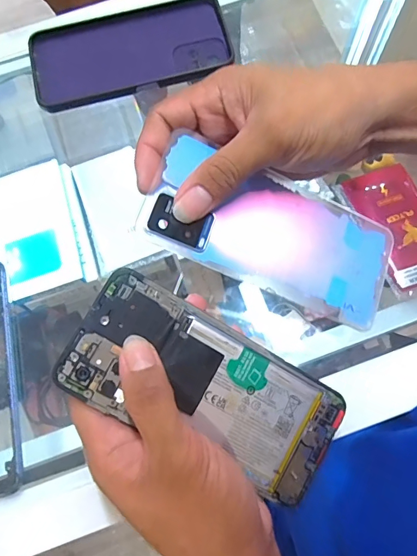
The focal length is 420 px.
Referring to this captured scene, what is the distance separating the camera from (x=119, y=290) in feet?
0.746

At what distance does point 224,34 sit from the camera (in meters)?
0.362

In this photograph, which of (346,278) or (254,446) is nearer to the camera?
(254,446)

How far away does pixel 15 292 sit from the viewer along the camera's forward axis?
0.477 m

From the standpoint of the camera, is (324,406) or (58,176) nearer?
(324,406)

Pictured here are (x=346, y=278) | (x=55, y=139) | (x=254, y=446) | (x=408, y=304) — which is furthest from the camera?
(x=55, y=139)

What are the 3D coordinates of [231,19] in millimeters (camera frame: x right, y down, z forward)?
(22, -247, 404)

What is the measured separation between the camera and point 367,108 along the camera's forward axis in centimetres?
22.5

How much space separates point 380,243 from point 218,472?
0.578ft

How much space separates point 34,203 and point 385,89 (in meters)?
0.432

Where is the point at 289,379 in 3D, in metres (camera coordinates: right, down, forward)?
(0.047, 0.059, 0.245)

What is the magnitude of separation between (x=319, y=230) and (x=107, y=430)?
0.170m

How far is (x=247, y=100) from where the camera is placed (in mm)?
228

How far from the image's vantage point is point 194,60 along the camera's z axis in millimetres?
362

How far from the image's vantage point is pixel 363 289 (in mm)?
269

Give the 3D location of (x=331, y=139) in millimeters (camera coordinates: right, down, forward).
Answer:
(65, -73, 221)

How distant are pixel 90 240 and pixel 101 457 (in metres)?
0.345

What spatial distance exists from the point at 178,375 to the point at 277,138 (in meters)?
0.136

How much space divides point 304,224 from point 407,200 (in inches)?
13.20

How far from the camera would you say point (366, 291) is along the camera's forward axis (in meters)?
0.269

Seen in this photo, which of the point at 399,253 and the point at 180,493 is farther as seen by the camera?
the point at 399,253

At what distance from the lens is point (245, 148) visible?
0.220 metres

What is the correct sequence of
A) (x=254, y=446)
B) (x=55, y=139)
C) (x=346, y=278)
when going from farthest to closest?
(x=55, y=139) → (x=346, y=278) → (x=254, y=446)
